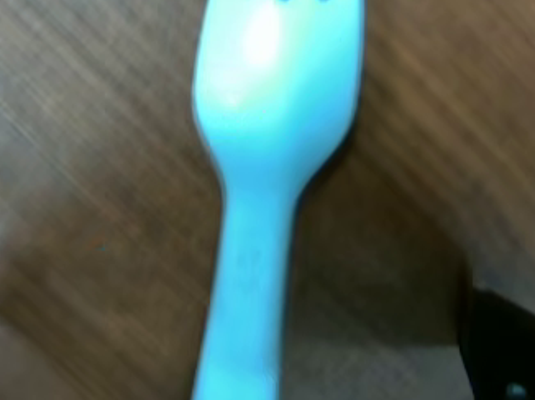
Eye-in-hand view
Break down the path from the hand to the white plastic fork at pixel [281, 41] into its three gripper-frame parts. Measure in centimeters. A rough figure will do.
right 1, up 5, forward 1
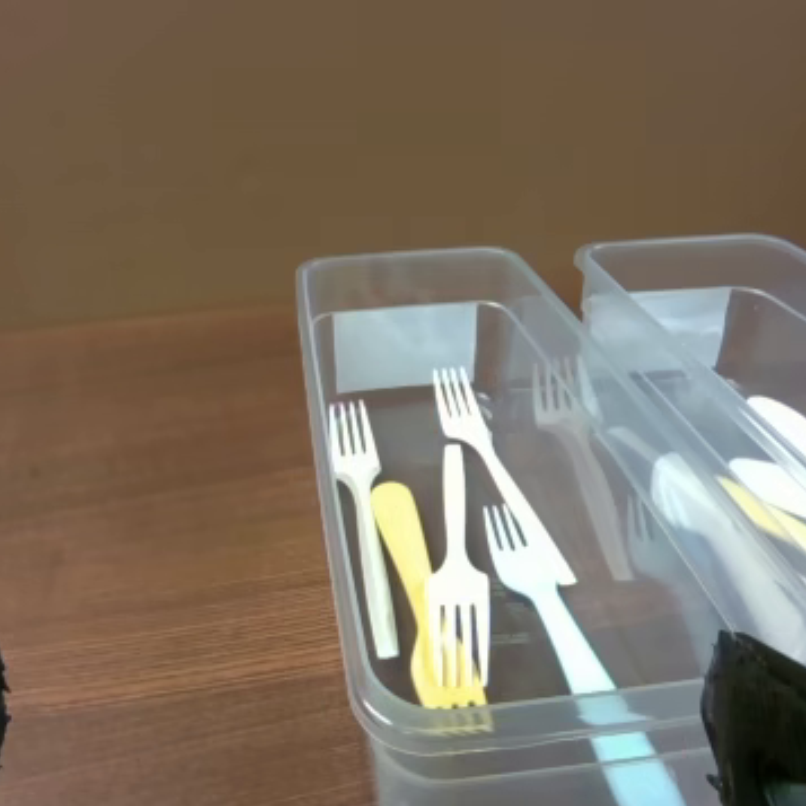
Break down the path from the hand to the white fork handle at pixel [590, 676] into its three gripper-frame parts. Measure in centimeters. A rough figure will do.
right 9, down 16, forward 15
